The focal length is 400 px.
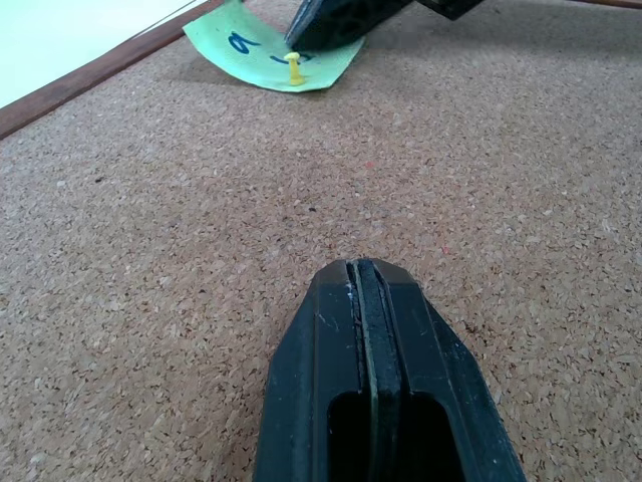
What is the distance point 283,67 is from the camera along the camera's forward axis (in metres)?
0.189

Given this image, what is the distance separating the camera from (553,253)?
0.113m

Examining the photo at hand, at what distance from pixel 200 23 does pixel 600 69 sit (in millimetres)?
188

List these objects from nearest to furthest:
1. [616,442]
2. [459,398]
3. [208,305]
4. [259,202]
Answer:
[459,398], [616,442], [208,305], [259,202]

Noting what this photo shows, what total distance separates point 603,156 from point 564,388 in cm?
9.6

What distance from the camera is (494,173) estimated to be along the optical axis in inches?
5.39

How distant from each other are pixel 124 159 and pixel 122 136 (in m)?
0.016

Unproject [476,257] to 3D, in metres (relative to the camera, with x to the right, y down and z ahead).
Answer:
(0.045, 0.004, 0.113)

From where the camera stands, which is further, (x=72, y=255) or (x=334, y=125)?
(x=334, y=125)

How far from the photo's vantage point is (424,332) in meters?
0.070

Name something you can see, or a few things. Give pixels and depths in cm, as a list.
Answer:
- green note (265, 55): 19.4 cm

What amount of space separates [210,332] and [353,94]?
12.2 cm

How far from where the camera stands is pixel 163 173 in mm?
142

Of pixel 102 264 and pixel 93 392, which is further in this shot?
pixel 102 264

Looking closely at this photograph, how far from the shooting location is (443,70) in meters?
0.185

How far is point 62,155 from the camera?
151 millimetres

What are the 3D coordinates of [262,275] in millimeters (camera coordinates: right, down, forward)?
(-16, 9, 112)

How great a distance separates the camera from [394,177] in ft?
0.450
